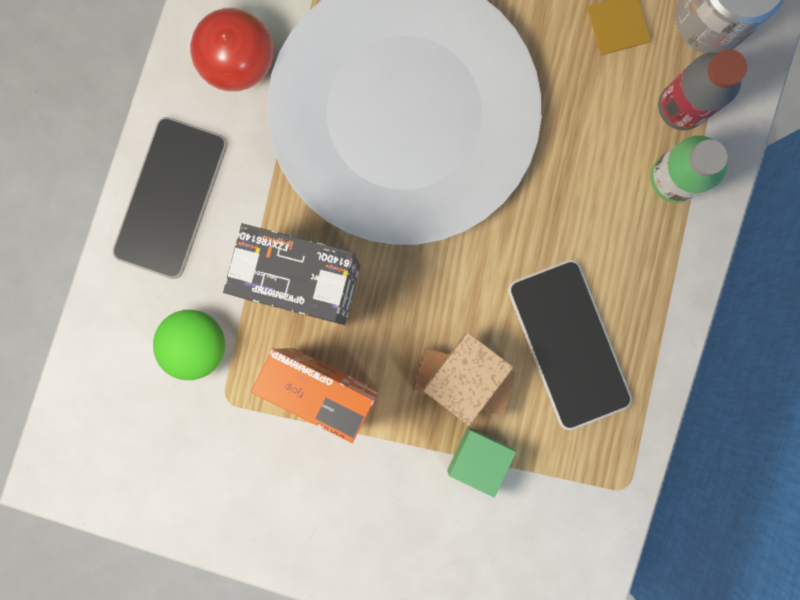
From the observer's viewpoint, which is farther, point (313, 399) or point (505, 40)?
point (505, 40)

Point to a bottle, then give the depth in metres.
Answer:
(702, 89), 0.926 metres

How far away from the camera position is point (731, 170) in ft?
3.415

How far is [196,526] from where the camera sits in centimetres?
102.7

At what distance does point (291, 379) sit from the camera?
85.9cm

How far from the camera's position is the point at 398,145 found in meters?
1.037

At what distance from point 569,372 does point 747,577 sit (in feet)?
1.458

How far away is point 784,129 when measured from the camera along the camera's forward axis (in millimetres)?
1775

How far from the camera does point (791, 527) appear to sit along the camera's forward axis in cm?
119.9

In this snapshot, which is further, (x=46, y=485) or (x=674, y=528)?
(x=674, y=528)

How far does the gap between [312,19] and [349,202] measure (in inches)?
7.04

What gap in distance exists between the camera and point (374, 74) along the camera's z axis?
1.040 metres

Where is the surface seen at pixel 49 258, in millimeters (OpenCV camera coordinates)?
(-579, -69, 1766)

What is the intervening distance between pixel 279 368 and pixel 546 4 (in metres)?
0.460

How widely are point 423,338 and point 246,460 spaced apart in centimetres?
20.7

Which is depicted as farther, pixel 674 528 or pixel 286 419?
pixel 674 528

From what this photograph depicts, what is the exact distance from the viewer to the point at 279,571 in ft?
3.363

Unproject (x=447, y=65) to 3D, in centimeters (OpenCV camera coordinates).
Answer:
(4.6, -22.8, 104.0)
